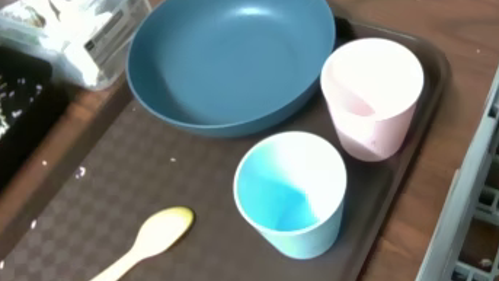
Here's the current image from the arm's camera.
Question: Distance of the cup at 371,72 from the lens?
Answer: 37.9cm

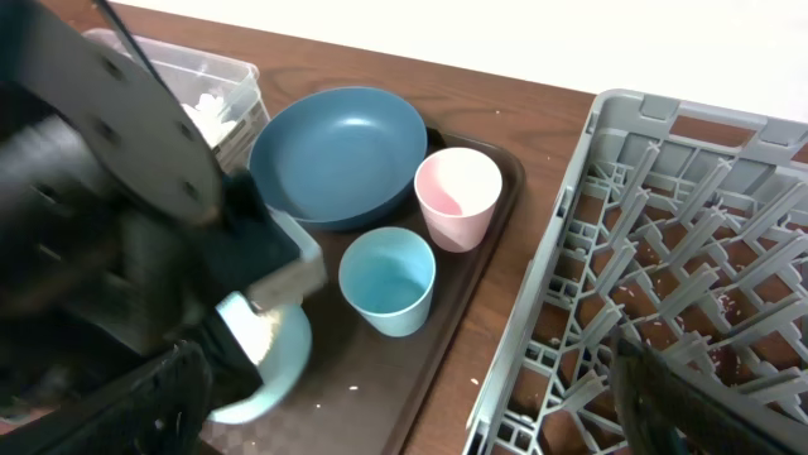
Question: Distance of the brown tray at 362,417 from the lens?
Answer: 33.9cm

